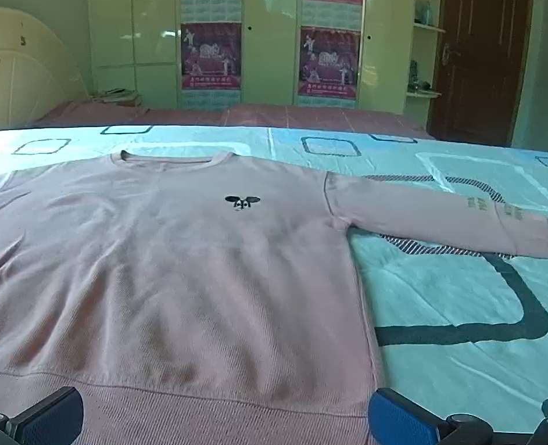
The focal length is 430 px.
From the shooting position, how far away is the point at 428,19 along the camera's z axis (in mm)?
2875

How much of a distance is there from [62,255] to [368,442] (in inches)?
14.10

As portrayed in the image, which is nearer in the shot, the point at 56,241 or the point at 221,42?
the point at 56,241

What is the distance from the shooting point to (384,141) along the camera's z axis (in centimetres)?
90.8

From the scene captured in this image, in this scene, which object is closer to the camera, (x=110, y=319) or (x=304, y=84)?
(x=110, y=319)

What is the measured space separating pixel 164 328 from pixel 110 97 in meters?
2.658

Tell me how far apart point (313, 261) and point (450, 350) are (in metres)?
0.167

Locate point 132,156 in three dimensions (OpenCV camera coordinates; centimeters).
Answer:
(-24.4, -12.0, 72.9)

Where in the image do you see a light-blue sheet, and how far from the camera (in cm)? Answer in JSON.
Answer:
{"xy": [518, 349], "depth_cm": 34.5}

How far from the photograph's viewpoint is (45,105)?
202.0cm

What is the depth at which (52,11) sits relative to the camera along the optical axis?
2030 mm

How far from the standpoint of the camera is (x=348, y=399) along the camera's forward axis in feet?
0.919

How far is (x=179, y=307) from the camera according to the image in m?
0.363

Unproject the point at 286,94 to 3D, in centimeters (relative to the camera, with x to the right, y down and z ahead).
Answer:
(9.3, -86.2, 283.9)

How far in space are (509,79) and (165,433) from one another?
12.863ft

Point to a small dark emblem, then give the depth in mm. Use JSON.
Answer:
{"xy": [243, 201], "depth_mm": 574}

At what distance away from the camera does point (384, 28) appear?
2653 millimetres

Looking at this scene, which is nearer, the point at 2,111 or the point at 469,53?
the point at 2,111

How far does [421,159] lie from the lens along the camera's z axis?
81.7 centimetres
